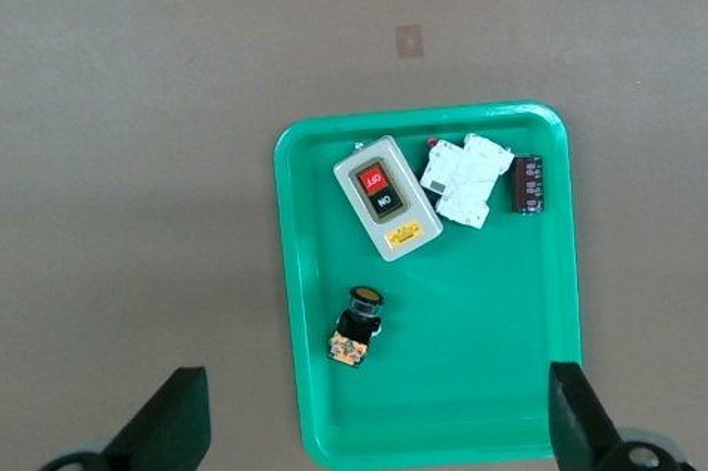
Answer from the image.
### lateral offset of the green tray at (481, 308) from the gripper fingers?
right by 70 mm

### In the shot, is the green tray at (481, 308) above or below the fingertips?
above

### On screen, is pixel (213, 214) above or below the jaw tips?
above

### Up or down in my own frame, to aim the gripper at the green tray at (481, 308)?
down

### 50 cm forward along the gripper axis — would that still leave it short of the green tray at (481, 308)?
no

